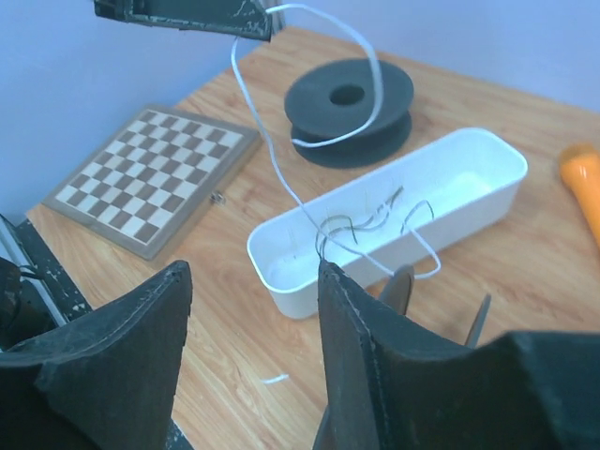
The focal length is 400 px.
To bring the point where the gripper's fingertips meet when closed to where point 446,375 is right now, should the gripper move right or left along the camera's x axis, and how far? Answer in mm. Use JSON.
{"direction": "right", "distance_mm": 35}

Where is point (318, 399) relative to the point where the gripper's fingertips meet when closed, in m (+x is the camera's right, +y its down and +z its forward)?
(0.038, 0.170, 0.285)

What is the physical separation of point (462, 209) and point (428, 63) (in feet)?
1.348

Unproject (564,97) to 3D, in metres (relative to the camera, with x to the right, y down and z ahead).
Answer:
(0.399, -0.194, 0.639)

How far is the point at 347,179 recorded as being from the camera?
617mm

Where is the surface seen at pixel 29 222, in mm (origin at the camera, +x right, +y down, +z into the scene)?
(-489, -4, 685)

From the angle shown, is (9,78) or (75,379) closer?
(75,379)

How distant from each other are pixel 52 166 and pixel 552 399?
0.861m

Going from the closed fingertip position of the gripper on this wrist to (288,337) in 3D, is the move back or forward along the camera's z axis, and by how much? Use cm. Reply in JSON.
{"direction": "forward", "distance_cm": 33.2}

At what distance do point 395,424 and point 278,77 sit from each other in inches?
32.44

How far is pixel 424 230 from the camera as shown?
45.9 centimetres

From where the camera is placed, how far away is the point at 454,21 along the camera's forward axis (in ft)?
2.206

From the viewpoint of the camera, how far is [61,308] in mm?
567

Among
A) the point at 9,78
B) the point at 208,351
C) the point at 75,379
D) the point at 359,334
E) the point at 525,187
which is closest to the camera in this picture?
the point at 75,379

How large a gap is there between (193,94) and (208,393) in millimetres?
618

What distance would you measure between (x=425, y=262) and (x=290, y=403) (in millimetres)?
234

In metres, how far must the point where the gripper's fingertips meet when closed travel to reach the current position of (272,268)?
0.372

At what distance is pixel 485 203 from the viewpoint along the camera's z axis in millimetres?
476

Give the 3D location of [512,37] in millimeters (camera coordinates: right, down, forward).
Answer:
(319, -282, 629)

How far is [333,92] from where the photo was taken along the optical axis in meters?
0.648

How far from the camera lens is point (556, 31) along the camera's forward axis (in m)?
0.586

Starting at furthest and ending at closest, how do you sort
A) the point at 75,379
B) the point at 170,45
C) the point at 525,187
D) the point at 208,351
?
the point at 170,45 > the point at 525,187 > the point at 208,351 > the point at 75,379

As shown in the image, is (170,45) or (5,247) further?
(170,45)

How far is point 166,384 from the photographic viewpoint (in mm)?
111

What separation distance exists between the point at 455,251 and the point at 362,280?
129 mm

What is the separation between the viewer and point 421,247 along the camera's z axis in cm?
48.6

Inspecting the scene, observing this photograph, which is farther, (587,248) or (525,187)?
(525,187)
